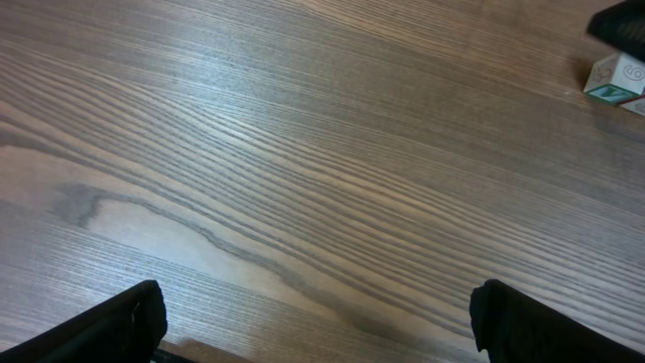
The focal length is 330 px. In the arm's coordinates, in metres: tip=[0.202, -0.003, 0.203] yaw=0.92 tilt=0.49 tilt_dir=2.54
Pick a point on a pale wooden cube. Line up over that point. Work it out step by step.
Pale wooden cube: at (617, 77)
Spot straight below the gripper: (329, 226)
Error right in the picture ≈ 0.246 m
Error up in the picture ≈ 0.132 m
Picture right, in the arm's axes = (cos(yaw), sin(yaw)) = (cos(0.92), sin(0.92)) = (0.606, 0.796)
Picture up, in the arm's axes = (-sin(yaw), cos(yaw)) = (-0.796, 0.606)
Move = error right × picture right + error up × picture up = 0.246 × (0.606, 0.796) + 0.132 × (-0.796, 0.606) = (0.044, 0.276) m
Target = tip + move = (0.202, -0.003) + (0.044, 0.276) = (0.246, 0.273) m
Distance to move = √(0.044² + 0.276²) = 0.279 m
Lined up before moving (within 0.02 m)? 0.279 ≥ 0.02, so no
